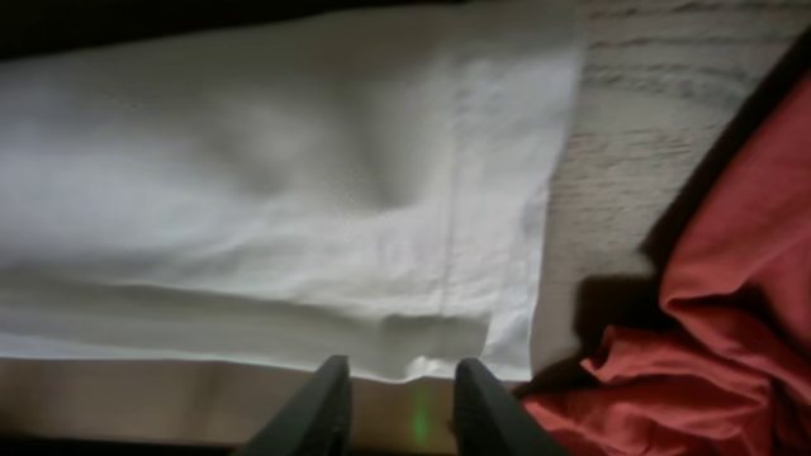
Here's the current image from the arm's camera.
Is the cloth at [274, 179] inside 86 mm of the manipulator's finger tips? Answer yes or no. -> Yes
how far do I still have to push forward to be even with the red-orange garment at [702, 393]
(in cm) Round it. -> 4
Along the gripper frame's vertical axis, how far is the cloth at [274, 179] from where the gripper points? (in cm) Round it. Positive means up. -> 3
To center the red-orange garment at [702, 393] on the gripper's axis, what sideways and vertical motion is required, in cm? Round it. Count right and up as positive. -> (11, -5)
